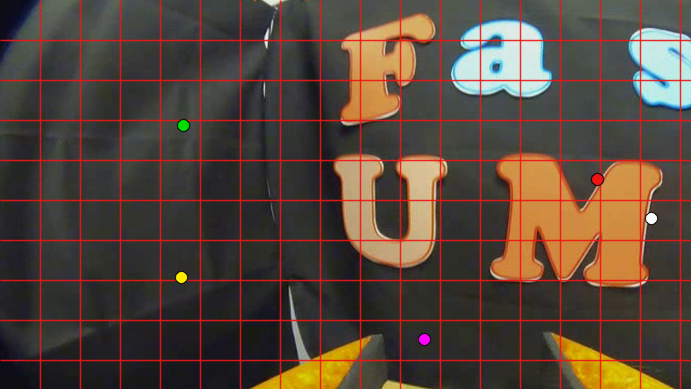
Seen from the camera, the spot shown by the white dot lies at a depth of 0.45 m.
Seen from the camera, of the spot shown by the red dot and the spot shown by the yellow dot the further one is the spot shown by the yellow dot.
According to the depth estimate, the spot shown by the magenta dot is 0.78 m from the camera.
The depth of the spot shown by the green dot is 0.77 m.
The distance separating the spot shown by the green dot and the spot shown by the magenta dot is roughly 0.88 m.
